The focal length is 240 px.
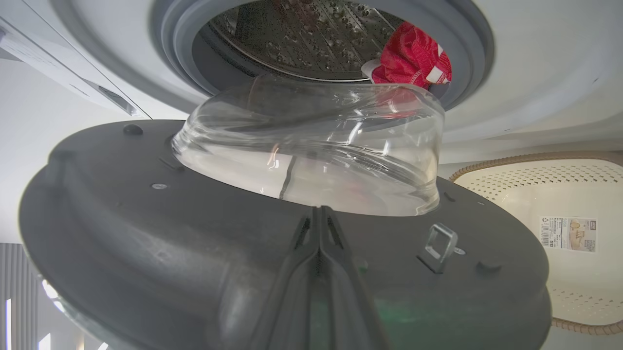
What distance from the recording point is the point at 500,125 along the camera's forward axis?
323mm

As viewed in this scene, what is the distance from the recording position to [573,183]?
0.377 meters

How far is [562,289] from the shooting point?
377 mm

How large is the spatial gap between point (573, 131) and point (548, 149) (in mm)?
89

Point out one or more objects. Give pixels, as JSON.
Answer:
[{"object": "glass bowl", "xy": [312, 145]}]

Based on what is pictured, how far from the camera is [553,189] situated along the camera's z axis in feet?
1.339

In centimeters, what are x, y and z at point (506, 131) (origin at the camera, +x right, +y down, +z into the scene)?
(28.6, -5.9, 33.3)

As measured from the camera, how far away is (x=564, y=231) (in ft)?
1.333

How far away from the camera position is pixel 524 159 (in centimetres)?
36.6

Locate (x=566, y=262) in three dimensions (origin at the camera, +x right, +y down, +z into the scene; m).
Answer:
(0.461, 0.163, 0.396)

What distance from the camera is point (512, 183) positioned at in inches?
16.15

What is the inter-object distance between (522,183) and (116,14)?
600 millimetres

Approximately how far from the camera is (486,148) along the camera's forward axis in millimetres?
429
